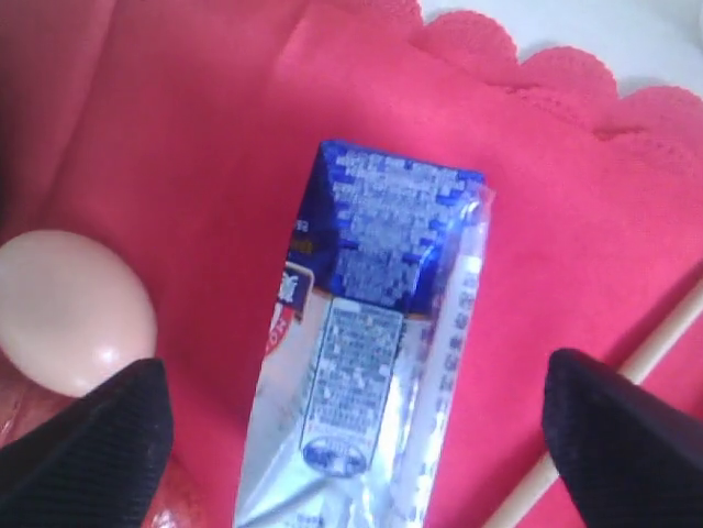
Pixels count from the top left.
Q1. How far from the camera would you say the milk carton @ column 374, row 331 is? Answer in inches.
A1. It's 5.2 inches away.

Q2. Please tell me the depth of point column 358, row 494 as seen from the camera. Answer in inches.
A2. Point column 358, row 494 sits about 5.2 inches away.

Q3. Which is the more faraway one, point column 336, row 180 or point column 131, row 298?
A3. Looks like point column 131, row 298.

